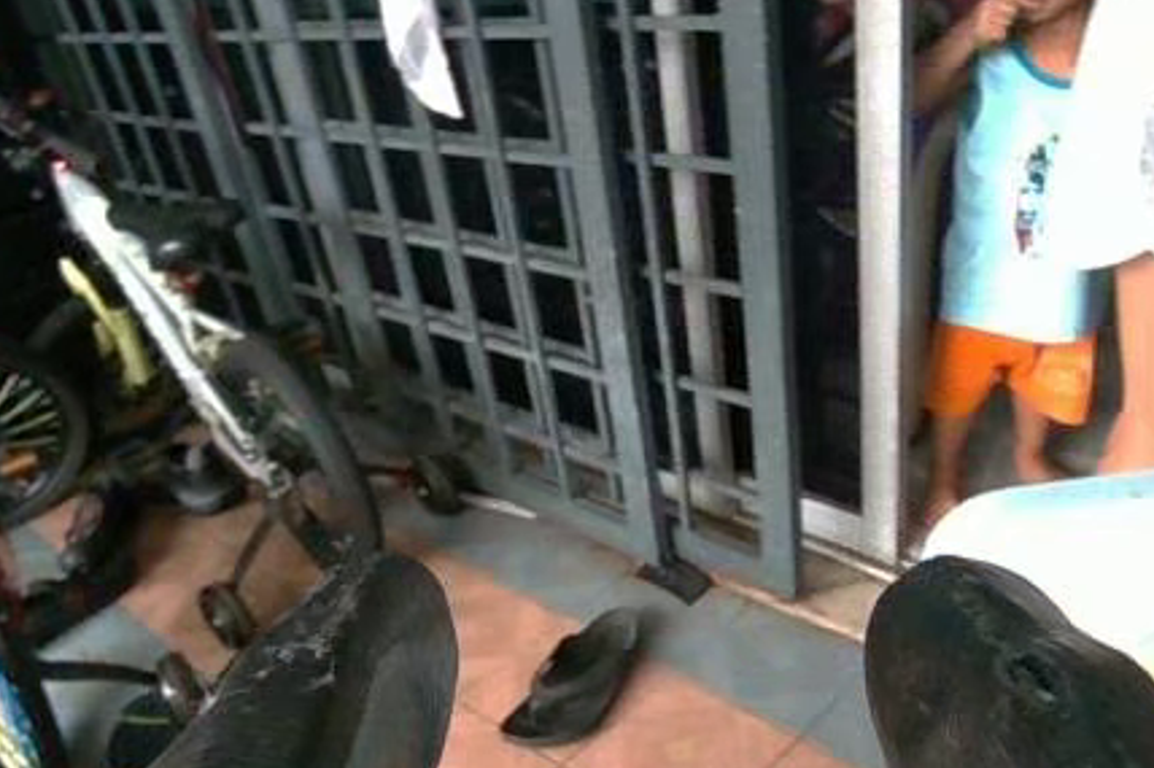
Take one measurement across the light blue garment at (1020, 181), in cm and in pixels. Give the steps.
Real size ≈ 30.5 cm
Opposite edges: (1020, 44), (1020, 338)
Size in the image = 338 − 44 = 294 px
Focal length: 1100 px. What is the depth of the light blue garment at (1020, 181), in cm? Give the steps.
Distance from the camera = focal length × real size / size in the image = 1100 × 30.5 / 294 = 114.1 cm
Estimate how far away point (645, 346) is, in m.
1.27
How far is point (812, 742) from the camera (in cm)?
114.8
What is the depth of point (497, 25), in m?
1.15
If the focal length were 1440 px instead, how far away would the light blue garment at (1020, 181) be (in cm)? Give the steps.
Distance from the camera = focal length × real size / size in the image = 1440 × 30.5 / 294 = 149.4 cm
